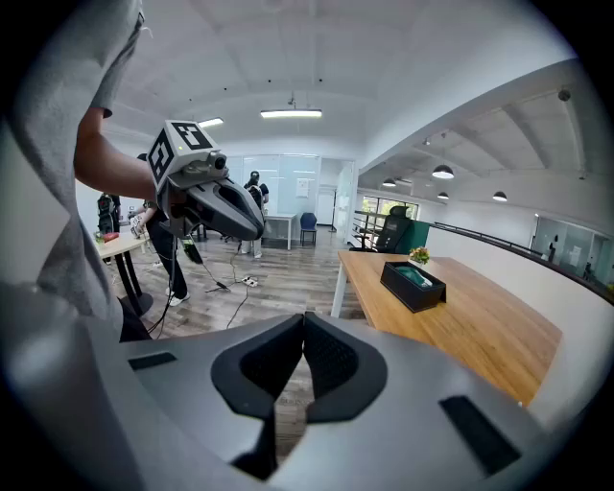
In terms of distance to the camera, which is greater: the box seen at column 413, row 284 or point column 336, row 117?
point column 336, row 117

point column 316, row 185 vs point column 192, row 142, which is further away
point column 316, row 185

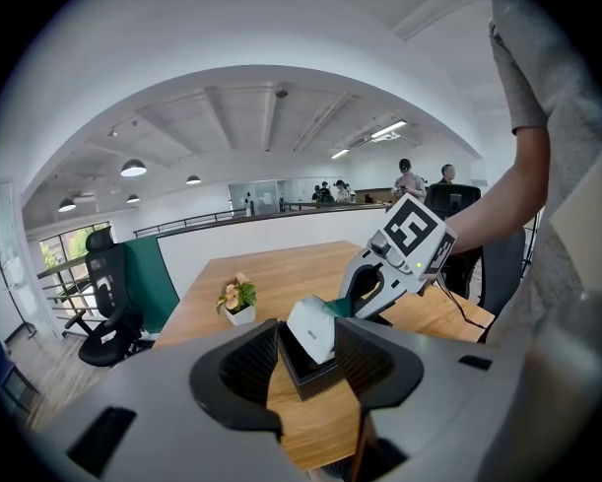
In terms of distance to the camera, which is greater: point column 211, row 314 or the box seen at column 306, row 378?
point column 211, row 314

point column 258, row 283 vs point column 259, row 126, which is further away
point column 259, row 126

